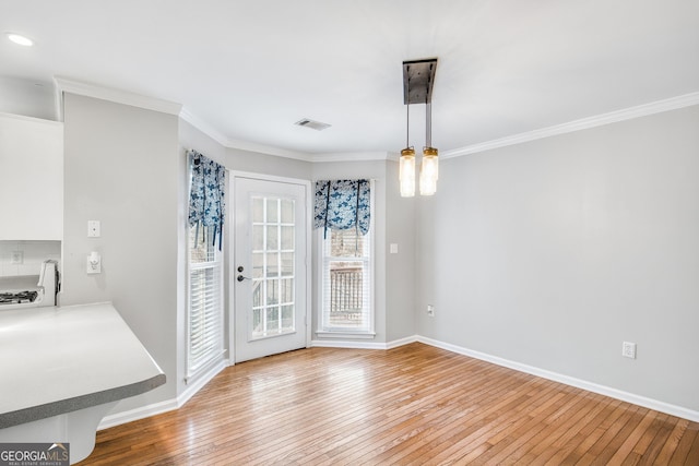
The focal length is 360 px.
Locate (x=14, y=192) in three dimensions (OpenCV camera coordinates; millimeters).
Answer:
(-2088, -252, 2230)

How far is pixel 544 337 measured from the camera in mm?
3424

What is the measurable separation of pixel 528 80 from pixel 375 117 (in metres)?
1.18

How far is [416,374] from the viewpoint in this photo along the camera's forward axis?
347 cm

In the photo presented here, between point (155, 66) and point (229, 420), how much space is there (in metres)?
2.41

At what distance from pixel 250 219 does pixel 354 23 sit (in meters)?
2.54

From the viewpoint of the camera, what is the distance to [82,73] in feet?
7.42

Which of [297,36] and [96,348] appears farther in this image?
[297,36]

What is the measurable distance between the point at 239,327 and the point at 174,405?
110 cm

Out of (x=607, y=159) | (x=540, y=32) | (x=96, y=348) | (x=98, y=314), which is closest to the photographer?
(x=96, y=348)

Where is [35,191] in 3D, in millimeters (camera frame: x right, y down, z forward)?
(-2010, -266, 2289)

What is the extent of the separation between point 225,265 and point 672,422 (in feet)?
12.8

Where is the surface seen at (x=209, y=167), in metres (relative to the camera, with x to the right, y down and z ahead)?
(-1.24, -0.58, 3.16)

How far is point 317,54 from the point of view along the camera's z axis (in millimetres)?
2010

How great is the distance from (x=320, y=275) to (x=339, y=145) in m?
1.54

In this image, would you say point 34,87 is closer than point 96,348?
No

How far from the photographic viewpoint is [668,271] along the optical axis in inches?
107

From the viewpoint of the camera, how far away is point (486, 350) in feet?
12.7

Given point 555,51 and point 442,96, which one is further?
point 442,96

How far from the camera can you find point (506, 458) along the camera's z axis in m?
2.16

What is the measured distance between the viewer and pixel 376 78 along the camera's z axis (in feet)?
7.54

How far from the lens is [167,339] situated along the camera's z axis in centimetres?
274

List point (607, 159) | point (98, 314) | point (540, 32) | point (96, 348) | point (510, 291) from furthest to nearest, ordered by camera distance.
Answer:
point (510, 291) → point (607, 159) → point (98, 314) → point (540, 32) → point (96, 348)
